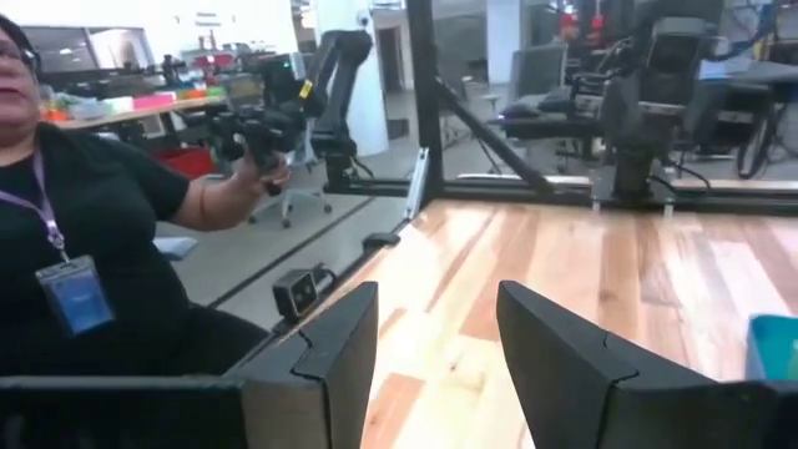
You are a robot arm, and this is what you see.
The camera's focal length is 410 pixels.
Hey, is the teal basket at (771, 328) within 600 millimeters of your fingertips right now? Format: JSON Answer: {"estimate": true}
